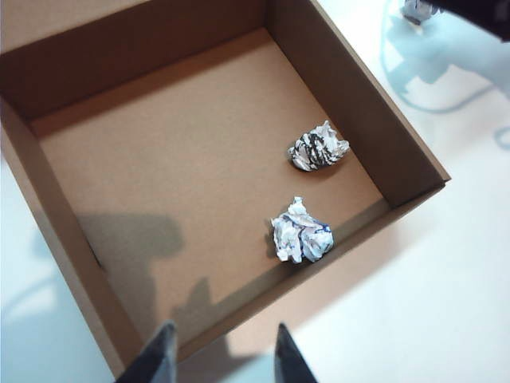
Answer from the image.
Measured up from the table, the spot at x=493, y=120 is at 0.000 m.
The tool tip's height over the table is 0.145 m.
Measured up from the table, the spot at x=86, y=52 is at 0.039 m.
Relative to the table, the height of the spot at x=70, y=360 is 0.000 m.
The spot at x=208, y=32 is 0.017 m above the table.
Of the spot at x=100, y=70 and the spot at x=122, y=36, the spot at x=100, y=70 is lower.
